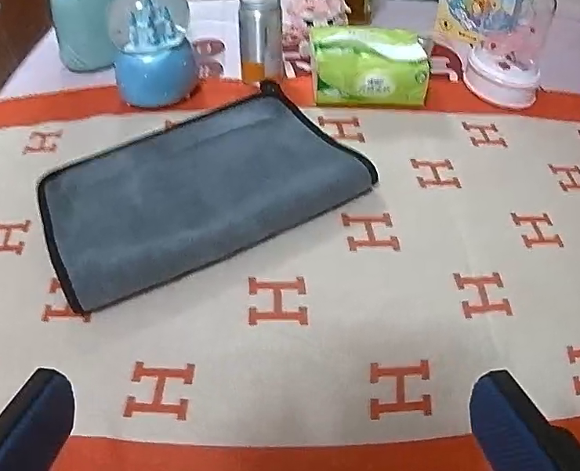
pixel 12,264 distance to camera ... 0.399 meters
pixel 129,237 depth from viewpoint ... 0.398 meters
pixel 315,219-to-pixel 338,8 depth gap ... 0.173 meters
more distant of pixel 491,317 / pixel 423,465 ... Pixel 491,317
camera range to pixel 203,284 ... 0.391 meters
